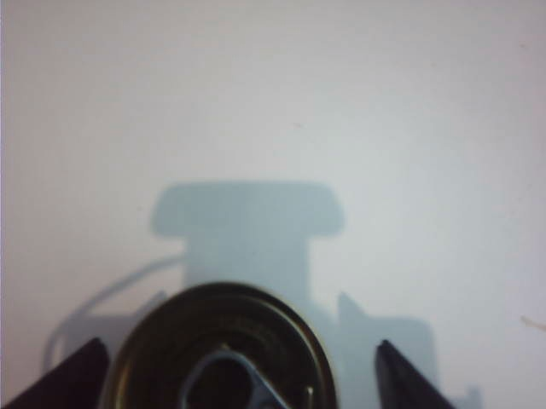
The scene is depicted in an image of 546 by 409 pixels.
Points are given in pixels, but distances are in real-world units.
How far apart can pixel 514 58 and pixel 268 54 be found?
125 mm

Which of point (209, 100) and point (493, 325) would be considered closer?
point (493, 325)

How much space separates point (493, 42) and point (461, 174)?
0.253ft

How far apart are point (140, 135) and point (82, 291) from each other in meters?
0.076

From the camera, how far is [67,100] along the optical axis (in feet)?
0.640

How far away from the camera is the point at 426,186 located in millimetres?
179

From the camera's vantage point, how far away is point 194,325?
128 millimetres

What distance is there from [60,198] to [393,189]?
0.154 m

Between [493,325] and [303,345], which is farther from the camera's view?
[493,325]

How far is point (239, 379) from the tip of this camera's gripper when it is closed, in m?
0.032

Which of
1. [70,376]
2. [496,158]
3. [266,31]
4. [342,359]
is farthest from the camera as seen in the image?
[266,31]

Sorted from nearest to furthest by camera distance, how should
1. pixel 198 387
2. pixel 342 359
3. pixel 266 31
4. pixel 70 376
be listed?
pixel 70 376 → pixel 198 387 → pixel 342 359 → pixel 266 31

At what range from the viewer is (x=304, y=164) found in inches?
7.22

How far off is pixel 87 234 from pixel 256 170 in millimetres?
81

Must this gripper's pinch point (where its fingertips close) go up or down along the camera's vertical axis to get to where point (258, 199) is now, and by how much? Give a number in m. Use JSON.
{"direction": "up", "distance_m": 0.039}

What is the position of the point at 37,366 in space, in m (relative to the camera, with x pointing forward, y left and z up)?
(0.160, 0.099, -0.067)

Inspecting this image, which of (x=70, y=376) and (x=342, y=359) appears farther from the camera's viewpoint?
(x=342, y=359)

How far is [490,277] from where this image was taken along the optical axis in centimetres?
16.7

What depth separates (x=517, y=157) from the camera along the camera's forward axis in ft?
0.599

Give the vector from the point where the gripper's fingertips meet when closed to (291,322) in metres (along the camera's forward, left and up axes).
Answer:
(0.032, -0.013, -0.002)

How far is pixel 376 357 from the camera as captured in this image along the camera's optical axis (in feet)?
0.519

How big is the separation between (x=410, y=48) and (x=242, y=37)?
87 mm

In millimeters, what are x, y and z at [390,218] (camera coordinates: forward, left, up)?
(175, -51, -7)

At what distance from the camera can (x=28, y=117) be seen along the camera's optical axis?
19.3 cm

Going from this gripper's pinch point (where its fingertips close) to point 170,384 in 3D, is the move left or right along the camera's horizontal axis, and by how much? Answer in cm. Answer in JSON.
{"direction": "left", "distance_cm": 2.5}

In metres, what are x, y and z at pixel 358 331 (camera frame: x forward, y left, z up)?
(0.162, -0.034, -0.053)

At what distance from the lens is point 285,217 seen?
176mm
